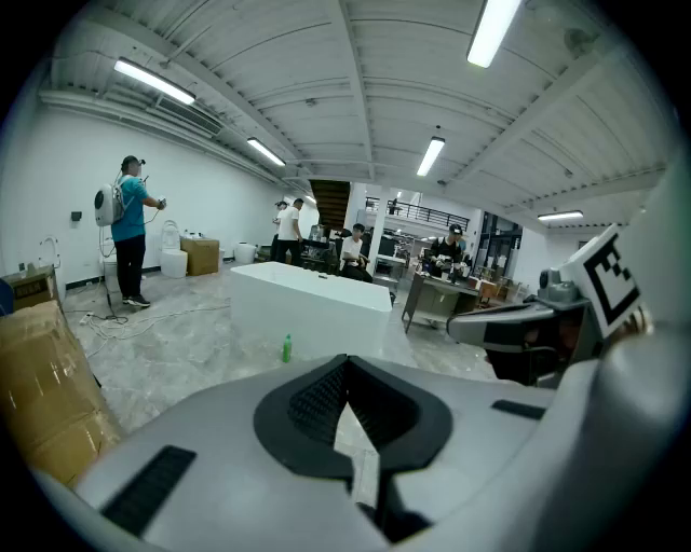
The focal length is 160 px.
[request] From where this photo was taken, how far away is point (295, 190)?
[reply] 5918 mm
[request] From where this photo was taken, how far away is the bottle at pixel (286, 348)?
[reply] 1114 mm
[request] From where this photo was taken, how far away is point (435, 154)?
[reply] 1986 mm
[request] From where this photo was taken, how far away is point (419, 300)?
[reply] 2276 mm
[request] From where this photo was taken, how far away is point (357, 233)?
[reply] 2752 mm
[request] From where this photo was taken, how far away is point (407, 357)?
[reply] 1524 mm
